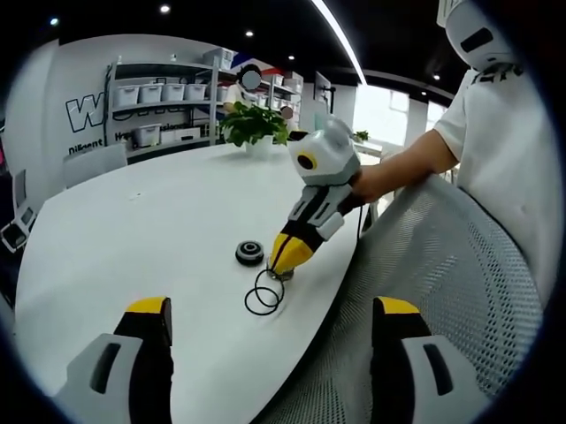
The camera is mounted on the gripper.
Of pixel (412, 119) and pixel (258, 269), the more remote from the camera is pixel (412, 119).
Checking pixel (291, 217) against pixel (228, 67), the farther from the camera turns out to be pixel (228, 67).
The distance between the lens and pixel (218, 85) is 2.61m.
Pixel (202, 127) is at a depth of 2.62m.
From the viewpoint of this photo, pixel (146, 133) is 1.72m away.
